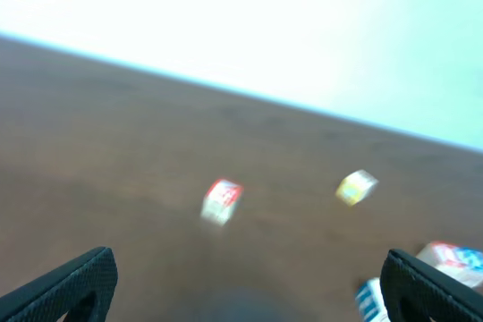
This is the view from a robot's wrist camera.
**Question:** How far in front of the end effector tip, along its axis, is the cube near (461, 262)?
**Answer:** 167 mm.

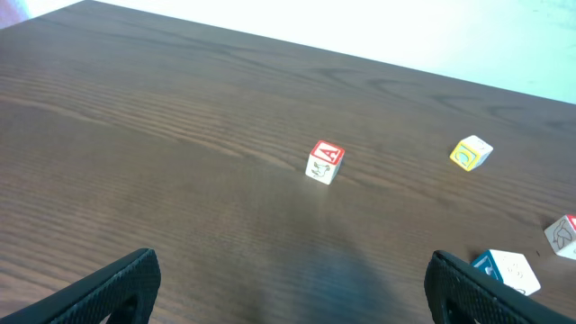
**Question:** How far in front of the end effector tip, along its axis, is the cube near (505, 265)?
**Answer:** 109 mm.

